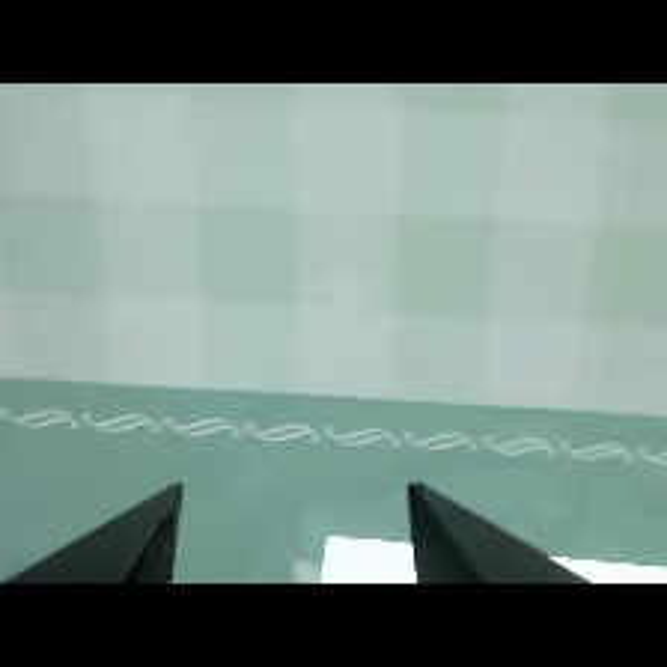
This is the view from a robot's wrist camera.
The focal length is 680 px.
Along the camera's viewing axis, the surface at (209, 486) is 317 mm out.
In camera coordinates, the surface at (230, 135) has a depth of 268 mm.
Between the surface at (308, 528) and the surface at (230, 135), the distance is 180 mm.
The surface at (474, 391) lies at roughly 308 mm from the camera.
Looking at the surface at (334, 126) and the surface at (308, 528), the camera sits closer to the surface at (334, 126).
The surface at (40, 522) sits 319 mm from the camera.
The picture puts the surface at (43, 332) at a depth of 290 mm.
